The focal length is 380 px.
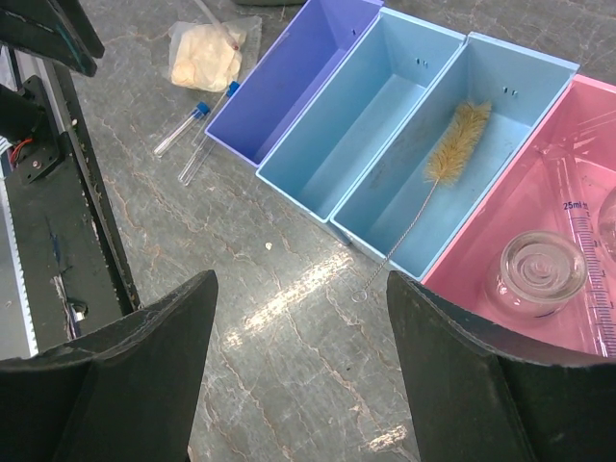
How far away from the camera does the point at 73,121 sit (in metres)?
0.529

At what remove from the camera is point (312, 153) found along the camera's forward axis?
1.090 feet

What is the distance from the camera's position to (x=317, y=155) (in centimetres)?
33.9

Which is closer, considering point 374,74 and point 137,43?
point 374,74

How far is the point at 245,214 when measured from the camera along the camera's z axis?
1.228 ft

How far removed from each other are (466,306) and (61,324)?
41.4 cm

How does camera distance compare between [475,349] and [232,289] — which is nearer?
[475,349]

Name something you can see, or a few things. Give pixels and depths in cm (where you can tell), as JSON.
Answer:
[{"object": "purple bin", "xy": [280, 96], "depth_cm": 36.8}, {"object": "wire-handled brush", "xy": [461, 143]}, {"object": "pink bin", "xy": [538, 192], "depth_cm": 28.2}, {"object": "graduated cylinder", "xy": [589, 275]}, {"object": "clear glass flask", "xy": [543, 269]}]

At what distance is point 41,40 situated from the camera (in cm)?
29.9

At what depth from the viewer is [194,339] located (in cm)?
12.1

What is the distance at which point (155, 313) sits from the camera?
10.2 cm

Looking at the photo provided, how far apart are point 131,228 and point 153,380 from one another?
374 mm

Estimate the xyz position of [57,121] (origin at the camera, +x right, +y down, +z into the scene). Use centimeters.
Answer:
(-35.7, -15.8, 53.5)

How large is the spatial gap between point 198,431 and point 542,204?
13.18 inches

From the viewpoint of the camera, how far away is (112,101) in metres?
0.509

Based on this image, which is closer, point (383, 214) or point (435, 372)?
point (435, 372)

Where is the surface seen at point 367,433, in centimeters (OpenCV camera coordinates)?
(4.5, 15.0, 27.8)

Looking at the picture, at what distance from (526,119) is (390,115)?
0.363 ft
